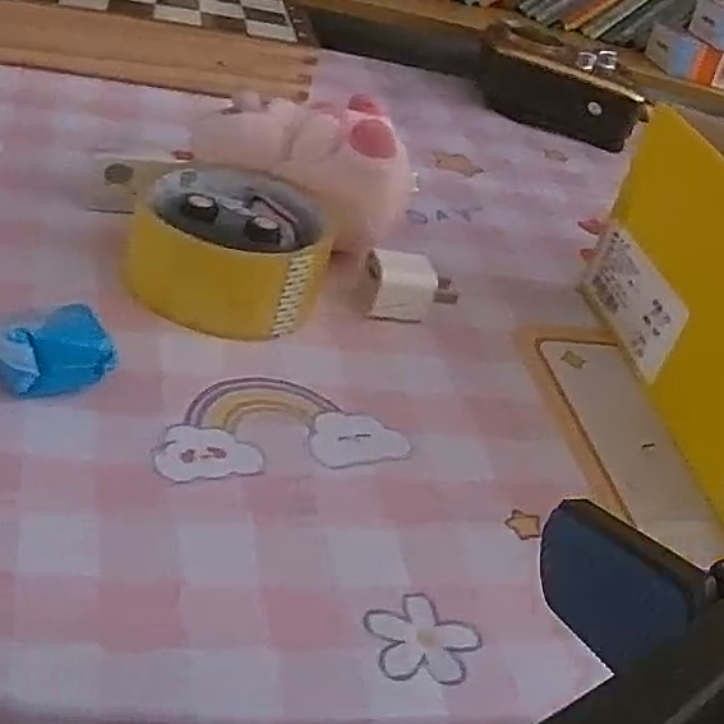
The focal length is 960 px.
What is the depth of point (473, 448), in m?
0.379
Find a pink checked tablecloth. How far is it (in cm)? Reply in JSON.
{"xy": [36, 480], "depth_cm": 31.8}
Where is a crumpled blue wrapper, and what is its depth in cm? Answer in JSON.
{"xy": [45, 349], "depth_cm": 34.7}
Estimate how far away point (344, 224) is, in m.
0.452
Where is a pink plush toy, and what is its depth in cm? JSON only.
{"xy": [330, 161], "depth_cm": 44.3}
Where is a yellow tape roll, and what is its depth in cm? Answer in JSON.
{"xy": [230, 263], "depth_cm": 39.0}
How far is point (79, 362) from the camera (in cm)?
35.1
